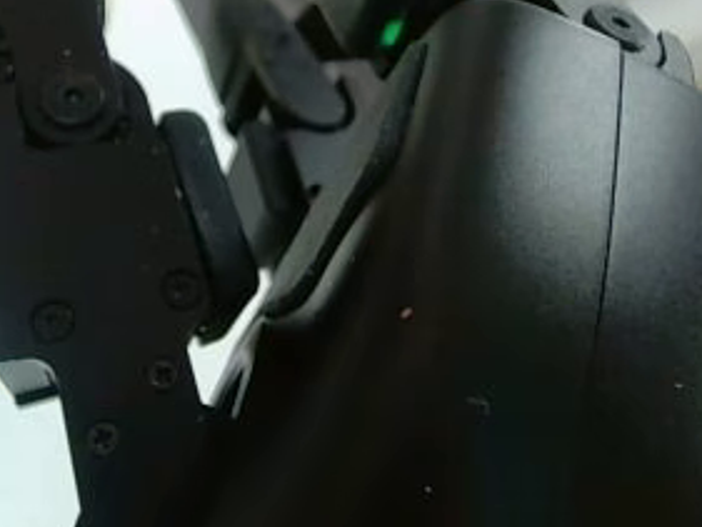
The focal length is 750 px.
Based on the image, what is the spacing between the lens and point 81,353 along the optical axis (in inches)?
2.72

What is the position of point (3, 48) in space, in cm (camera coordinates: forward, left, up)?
(7.8, 3.9, 2.4)

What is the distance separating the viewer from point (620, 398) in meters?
0.06

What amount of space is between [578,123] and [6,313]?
0.06 m

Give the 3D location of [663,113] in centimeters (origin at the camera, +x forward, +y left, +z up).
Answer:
(7.7, -3.0, 1.5)

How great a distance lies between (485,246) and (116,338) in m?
0.04

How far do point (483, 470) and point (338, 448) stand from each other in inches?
0.40

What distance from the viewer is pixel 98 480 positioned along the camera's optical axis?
0.215ft

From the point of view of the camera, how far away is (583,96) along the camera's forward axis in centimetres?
7.4

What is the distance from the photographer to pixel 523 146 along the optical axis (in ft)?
0.23

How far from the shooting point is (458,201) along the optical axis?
65 mm

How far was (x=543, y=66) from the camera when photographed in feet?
0.24

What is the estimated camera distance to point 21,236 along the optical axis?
2.81 inches

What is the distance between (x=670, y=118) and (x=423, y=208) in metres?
0.03

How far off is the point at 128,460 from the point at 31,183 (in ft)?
0.10

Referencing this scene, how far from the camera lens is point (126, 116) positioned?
80 millimetres

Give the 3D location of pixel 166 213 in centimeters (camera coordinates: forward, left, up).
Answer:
(7.7, 1.9, 0.5)
